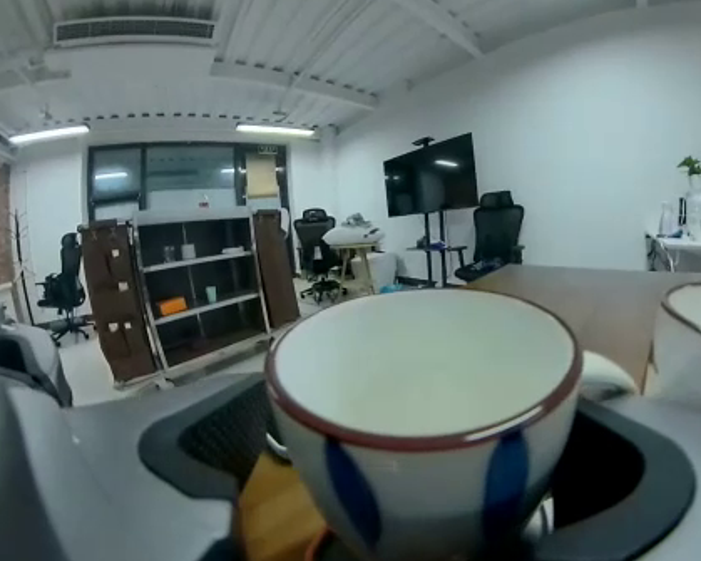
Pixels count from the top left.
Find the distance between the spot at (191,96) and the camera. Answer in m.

2.81

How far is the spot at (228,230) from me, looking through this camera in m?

1.96

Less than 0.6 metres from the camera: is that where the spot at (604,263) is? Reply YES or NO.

NO

